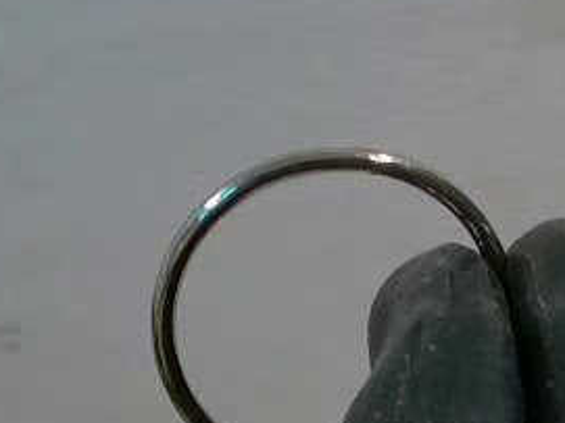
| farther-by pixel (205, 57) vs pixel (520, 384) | 259 mm |
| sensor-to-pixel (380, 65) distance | 331 mm |
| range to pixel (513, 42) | 331 mm |
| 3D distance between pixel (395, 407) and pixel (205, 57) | 276 mm |
